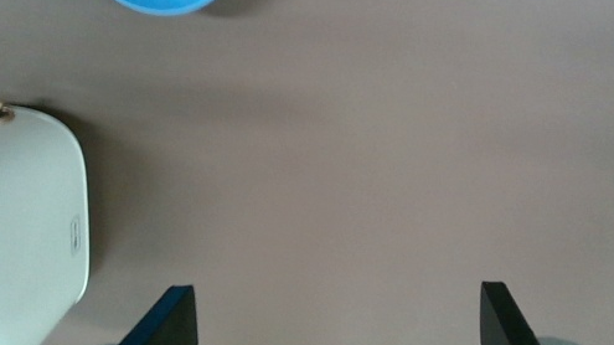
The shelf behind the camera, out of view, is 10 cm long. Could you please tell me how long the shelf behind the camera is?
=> 10 cm
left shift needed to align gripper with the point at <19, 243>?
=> Yes.
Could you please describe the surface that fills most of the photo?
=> Plain, flat, greyish-brown surface
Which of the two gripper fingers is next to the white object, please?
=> The left finger
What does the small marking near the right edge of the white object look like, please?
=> A small, narrow rounded outline
